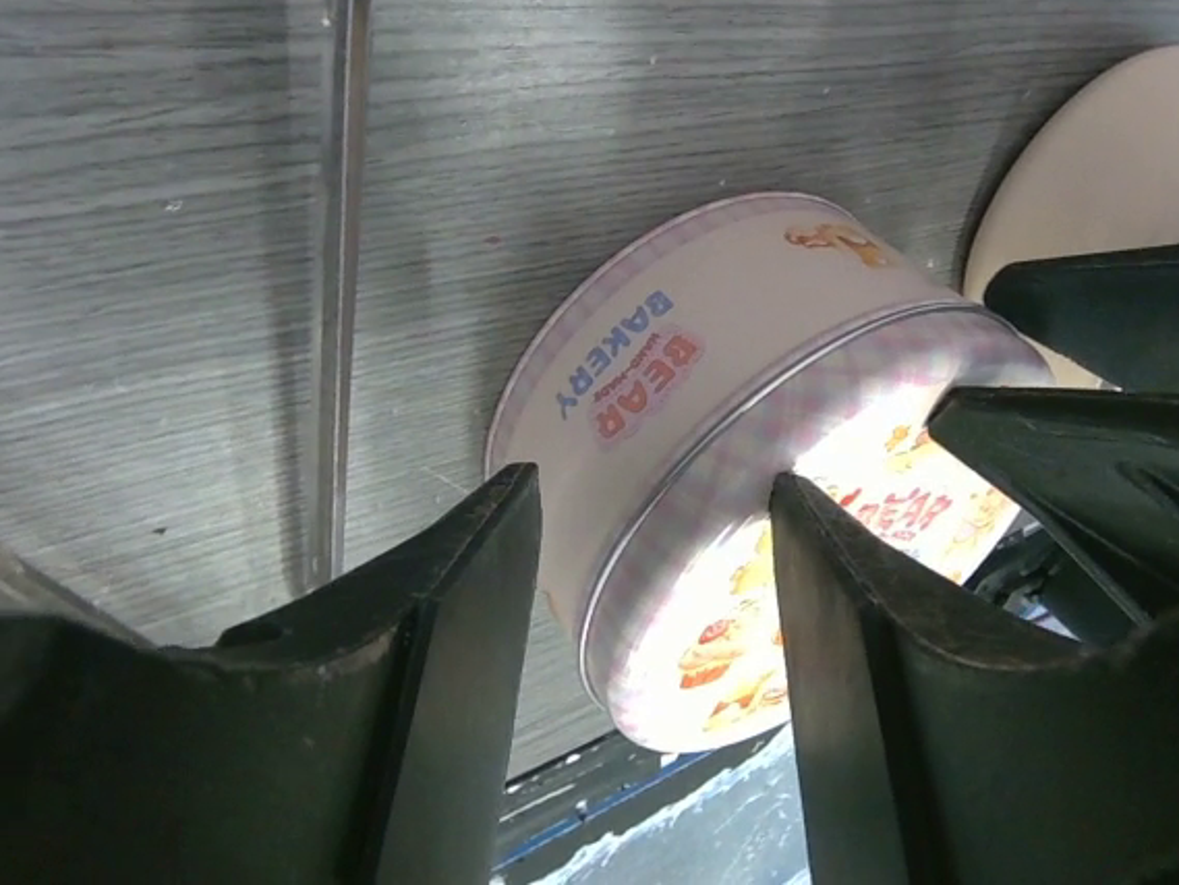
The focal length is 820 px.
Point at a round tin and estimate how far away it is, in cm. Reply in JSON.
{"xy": [757, 340], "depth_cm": 16.0}
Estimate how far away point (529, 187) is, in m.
0.164
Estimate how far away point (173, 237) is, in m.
0.133
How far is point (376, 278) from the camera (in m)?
0.158
